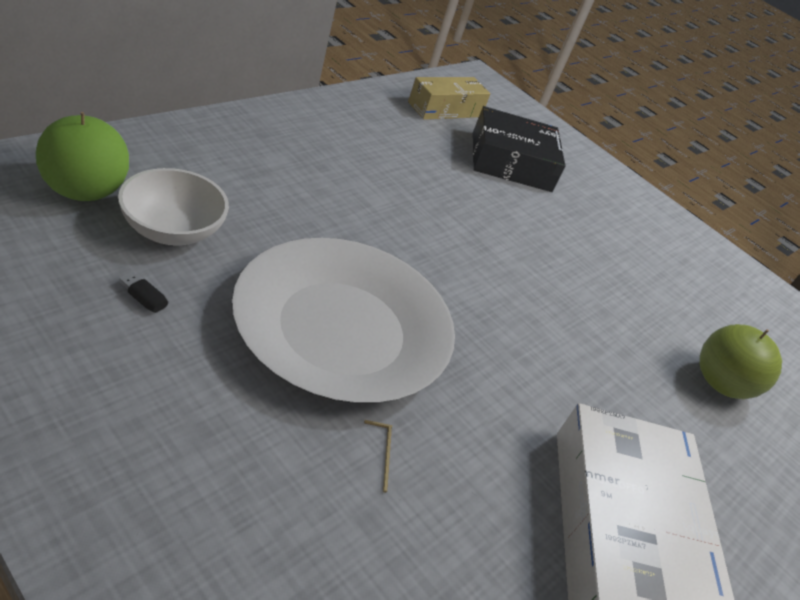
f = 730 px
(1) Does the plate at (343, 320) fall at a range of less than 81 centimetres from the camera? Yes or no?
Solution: Yes.
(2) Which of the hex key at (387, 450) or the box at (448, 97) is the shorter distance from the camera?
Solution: The hex key.
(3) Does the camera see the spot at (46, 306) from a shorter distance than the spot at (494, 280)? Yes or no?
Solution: Yes.
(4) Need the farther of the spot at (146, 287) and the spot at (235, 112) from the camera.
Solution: The spot at (235, 112).
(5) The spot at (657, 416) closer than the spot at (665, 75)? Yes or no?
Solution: Yes.
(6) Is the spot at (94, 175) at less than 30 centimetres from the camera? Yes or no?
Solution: No.
